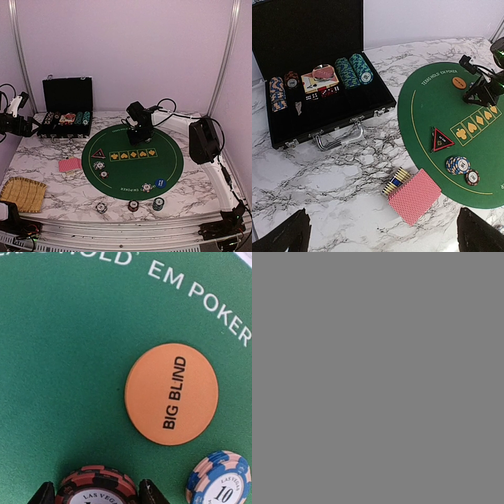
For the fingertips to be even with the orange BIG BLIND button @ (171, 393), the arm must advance 24 mm.
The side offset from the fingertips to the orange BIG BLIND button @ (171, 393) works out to 35 mm to the right.
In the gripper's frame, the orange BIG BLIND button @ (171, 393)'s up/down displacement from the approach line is 41 mm up.
